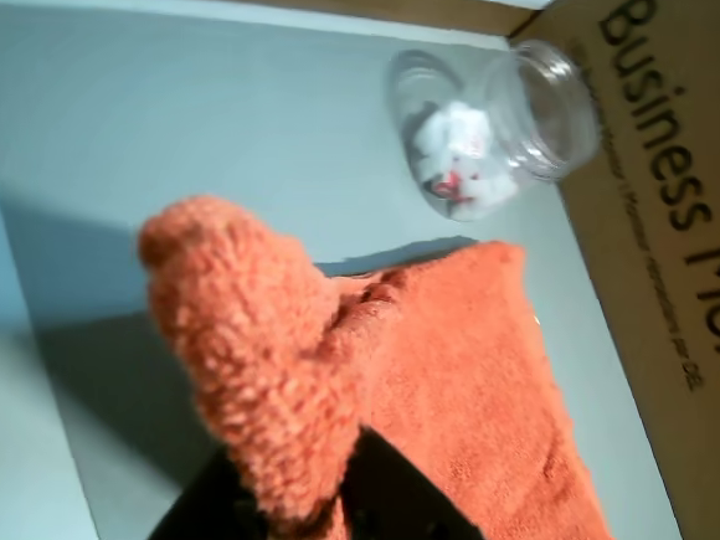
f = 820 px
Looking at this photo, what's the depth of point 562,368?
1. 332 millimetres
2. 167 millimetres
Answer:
1
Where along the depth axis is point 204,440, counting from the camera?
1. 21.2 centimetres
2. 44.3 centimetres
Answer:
1
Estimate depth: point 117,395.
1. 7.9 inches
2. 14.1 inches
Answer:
1
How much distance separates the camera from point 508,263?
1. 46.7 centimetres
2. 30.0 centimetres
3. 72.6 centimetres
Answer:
2
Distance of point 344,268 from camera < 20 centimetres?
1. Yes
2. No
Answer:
2
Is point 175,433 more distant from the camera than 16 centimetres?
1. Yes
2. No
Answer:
1
